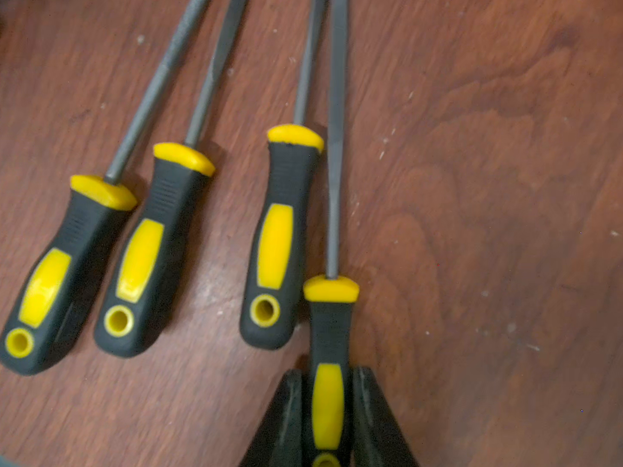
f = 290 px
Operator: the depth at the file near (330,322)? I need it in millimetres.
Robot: Somewhere near 87 mm.
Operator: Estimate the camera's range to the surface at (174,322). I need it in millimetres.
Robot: It's roughly 101 mm from the lens.
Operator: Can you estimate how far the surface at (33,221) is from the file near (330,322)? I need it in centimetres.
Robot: My estimate is 10.3 cm.
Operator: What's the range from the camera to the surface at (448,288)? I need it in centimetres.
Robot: It's about 9.3 cm away.
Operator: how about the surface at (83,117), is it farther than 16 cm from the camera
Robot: no
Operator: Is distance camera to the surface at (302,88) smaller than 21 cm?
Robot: yes
